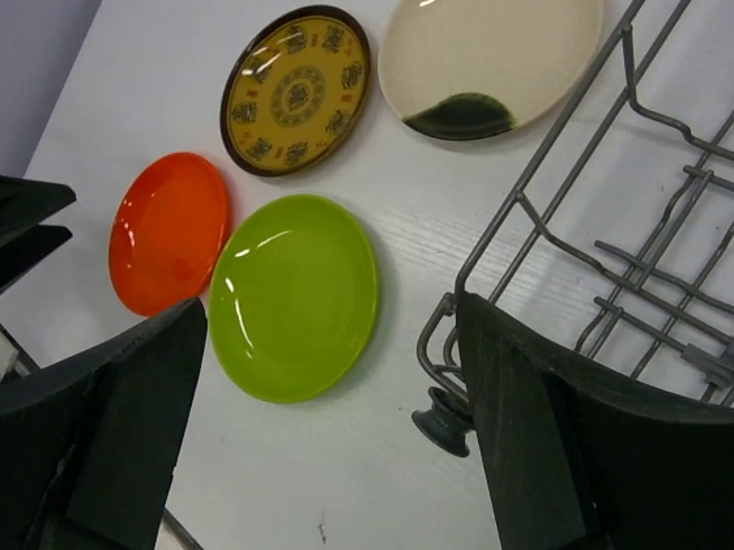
Question: Do the jaws appear to the left of the dish rack seen at 730,370? Write 1 for yes and 0 for no.
Answer: 1

Question: To get to the green plate seen at 295,278, does the cream plate seen at 495,33 need to travel up or down in the frame?
Answer: down

Question: right or left: where does the cream plate seen at 495,33 have to go to get to the dish rack seen at 730,370?
Answer: right

Question: Across the image, toward the orange plate seen at 173,216, which way does the green plate seen at 295,278 need to go? Left or right?
Answer: left

Question: Toward the dish rack seen at 730,370: does the green plate seen at 295,278 go closer to the camera or farther from the camera?
Answer: closer

Question: Is the dish rack seen at 730,370 down or up from the cream plate seen at 495,33 as it appears in the image?
Answer: down

Question: From the camera's point of view, does the cream plate seen at 495,33 need to move closer or farther to get to the dish rack seen at 730,370?
Answer: closer

